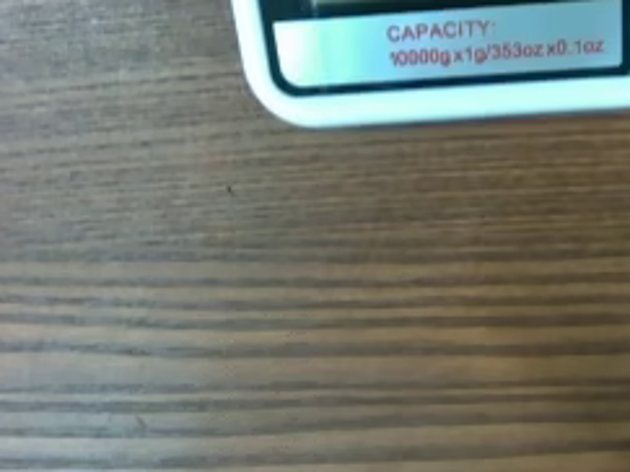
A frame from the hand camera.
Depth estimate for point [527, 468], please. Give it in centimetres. 19.6
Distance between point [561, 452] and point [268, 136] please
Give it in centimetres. 10.0
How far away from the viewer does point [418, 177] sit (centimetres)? 18.2
